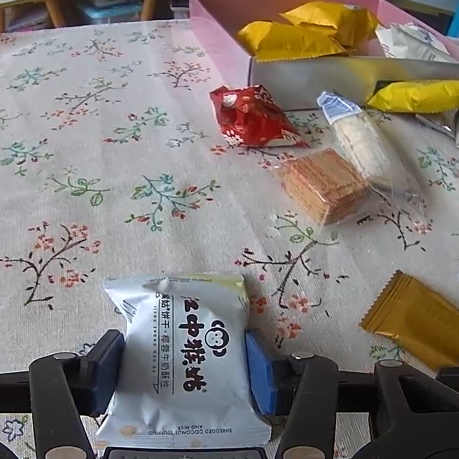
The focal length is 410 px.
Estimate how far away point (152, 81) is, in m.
0.326
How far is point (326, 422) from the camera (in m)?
0.071
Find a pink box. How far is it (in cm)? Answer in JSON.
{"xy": [360, 69], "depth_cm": 27.3}
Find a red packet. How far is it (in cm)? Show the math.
Location: (254, 118)
Edges: (257, 85), (258, 148)
Span in pixels = sqrt((258 - 257)^2 + (148 - 85)^2) = 63 px
Physical span ≈ 4.0 cm
Depth = focal length * physical span / span in pixels = 410 * 4.0 / 63 = 26.0 cm
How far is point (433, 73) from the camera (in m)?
0.283
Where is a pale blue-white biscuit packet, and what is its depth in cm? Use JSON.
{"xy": [183, 354], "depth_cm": 13.9}
